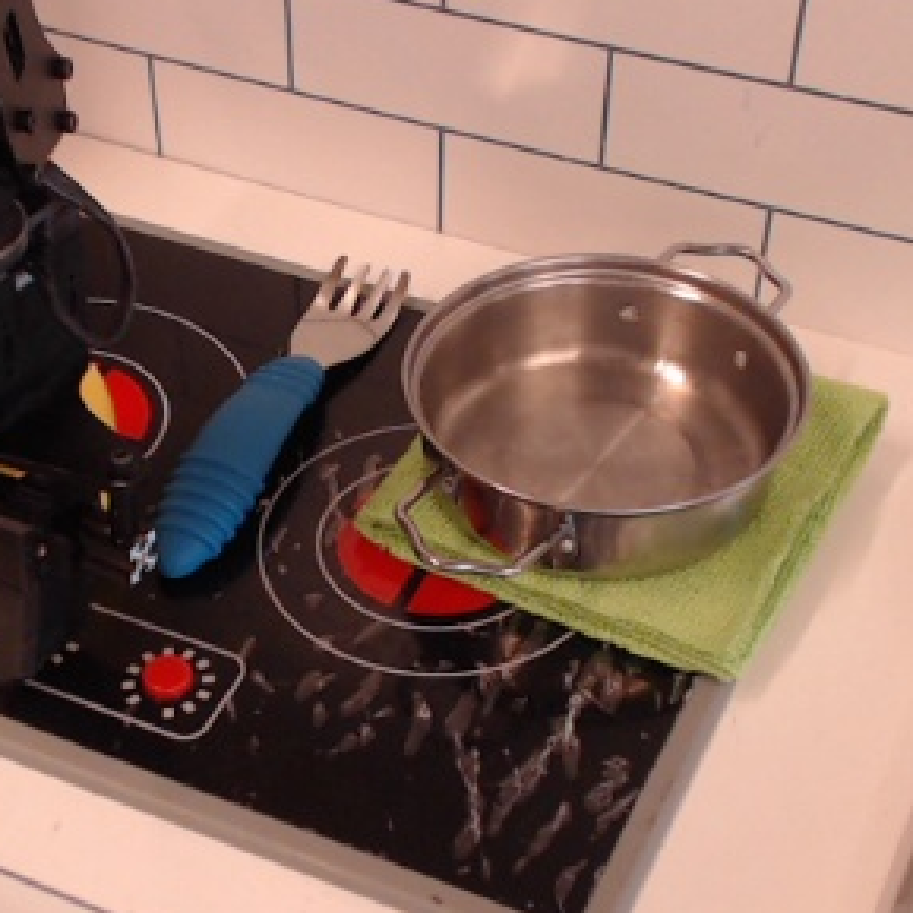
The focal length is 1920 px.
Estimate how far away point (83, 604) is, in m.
0.46
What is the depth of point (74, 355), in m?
0.44
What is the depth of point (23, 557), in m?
0.42
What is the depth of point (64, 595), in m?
0.46
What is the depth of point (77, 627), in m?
0.46
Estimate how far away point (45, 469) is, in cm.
41.3
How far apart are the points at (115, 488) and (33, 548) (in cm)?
2.6
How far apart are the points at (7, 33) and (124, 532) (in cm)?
10.9
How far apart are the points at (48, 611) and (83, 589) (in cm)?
1.0
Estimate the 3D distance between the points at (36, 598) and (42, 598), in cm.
0.2
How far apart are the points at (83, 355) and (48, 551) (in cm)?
5.0
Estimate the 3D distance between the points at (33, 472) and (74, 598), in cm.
5.2
